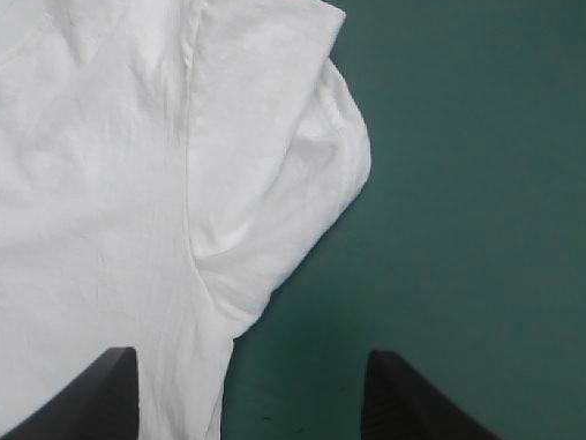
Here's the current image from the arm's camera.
Query: Camera view: the T-shirt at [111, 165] left or right of the gripper?
Result: Left
Query: How far is the T-shirt from me, looking through this camera, in centimeters?
Result: ~33.3 cm
